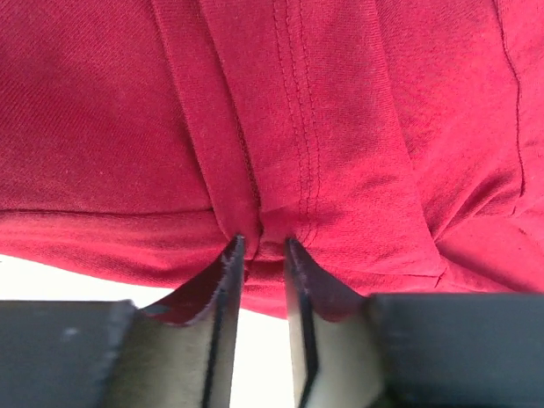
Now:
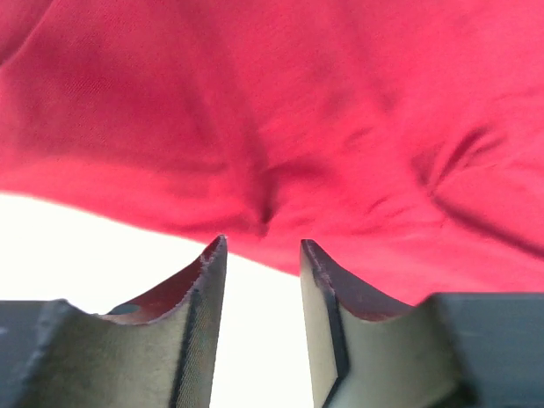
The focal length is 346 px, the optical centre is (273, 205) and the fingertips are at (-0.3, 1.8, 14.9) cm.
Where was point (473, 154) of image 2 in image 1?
[488, 202]
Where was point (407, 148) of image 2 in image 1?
[422, 192]
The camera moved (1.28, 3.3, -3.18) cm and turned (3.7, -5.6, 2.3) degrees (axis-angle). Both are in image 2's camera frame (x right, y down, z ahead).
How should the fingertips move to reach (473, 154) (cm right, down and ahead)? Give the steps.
Same point in image 1: (488, 202)
Lens distortion: small
Corrected for the turn = (488, 202) rotated by (-3.7, 5.6, -2.3) degrees = (538, 215)
Disparity in x = 538 − 473 = 65 px
Pixels from centre = 538 − 273 = 265 px
Depth = (focal length × move right − pixels from centre × move ahead) / disparity = (346 × 1.28 − 265 × (-3.18)) / 65 = (442.88 − (-842.7)) / 65 = 1285.58 / 65 = 19.8 cm
Right of the camera ≈ 11.6 cm
Down from the camera ≈ -3.0 cm
From the fingertips = (right, down, depth) − fingertips = (11.6, -3.0, 19.8) − (-0.3, 1.8, 14.9) = (11.9, -4.8, 4.9) cm
If I closed now, would that point be between the fingertips? no
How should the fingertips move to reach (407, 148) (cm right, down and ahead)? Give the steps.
Same point in image 1: (422, 192)
Lens distortion: small
Corrected for the turn = (422, 192) rotated by (-3.7, 5.6, -2.3) degrees = (464, 207)
Disparity in y = 207 − 148 = 59 px
Pixels from centre = 207 − 205 = 2 px
Depth = (focal length × move down − pixels from centre × move ahead) / disparity = (346 × 3.3 − 2 × (-3.18)) / 59 = (1141.8 − (-6.36)) / 59 = 1148.16 / 59 = 19.5 cm
Right of the camera = (x − centre x) × depth / focal length = (407 − 273) × 19.5 / 346 = 7.6 cm
Down from the camera = (y − centre y) × depth / focal length = (148 − 205) × 19.5 / 346 = -3.2 cm
From the fingertips = (right, down, depth) − fingertips = (7.6, -3.2, 19.5) − (-0.3, 1.8, 14.9) = (7.9, -5.0, 4.6) cm
If I closed now, would that point be between the fingertips? no
